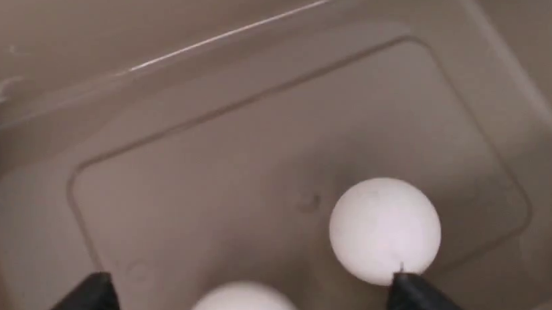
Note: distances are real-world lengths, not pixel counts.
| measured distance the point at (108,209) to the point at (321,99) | 109 mm |
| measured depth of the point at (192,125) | 266 mm |
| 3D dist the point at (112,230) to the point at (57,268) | 26 mm |
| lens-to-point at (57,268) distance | 233 mm |
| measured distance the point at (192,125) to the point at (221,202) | 37 mm |
